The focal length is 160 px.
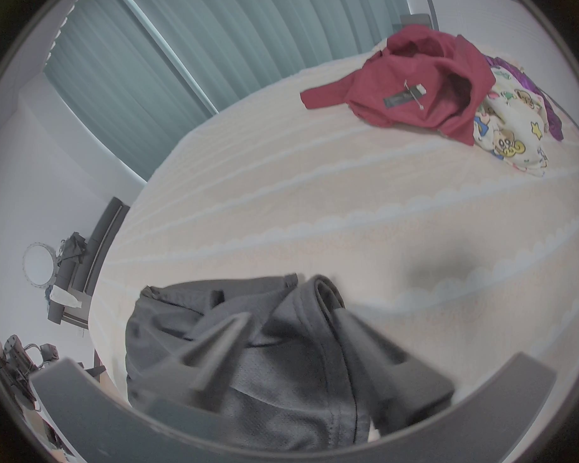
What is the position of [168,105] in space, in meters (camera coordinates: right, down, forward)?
(-1.131, -1.183, 1.068)

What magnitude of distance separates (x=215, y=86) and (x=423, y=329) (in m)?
1.719

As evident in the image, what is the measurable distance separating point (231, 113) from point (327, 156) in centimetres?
78.8

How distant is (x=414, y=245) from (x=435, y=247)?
18 mm

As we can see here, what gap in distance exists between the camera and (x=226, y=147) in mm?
399

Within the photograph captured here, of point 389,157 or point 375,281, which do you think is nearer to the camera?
point 375,281

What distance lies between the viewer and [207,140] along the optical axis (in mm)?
572

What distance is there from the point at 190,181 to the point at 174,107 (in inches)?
58.83

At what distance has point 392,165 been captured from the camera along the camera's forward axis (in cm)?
15.2

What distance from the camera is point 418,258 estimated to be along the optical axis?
0.341 ft

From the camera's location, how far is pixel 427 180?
128 mm

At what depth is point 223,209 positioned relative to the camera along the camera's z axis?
23.7 cm

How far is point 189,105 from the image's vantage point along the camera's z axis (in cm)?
111.4

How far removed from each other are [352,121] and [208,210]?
0.925 ft

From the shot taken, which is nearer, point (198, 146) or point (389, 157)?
point (389, 157)

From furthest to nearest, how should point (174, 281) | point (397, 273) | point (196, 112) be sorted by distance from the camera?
point (196, 112), point (174, 281), point (397, 273)

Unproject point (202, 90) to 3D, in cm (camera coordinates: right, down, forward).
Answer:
(-73.9, -119.7, 101.2)

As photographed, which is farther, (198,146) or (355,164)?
(198,146)

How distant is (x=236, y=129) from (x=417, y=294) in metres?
0.580

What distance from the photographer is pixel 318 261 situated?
5.44 inches

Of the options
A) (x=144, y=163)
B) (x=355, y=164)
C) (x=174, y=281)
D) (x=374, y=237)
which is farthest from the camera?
(x=144, y=163)

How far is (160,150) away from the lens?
1486 millimetres

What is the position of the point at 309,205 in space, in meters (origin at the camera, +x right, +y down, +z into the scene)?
(0.021, -0.028, 0.173)
